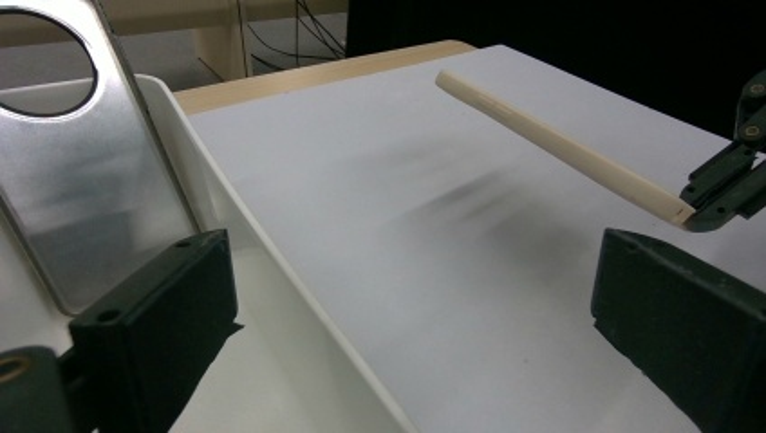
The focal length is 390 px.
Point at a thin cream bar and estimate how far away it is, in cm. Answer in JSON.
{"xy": [551, 143], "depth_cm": 21.4}
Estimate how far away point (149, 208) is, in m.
0.225
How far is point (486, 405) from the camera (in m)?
0.205
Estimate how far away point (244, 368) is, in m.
0.202
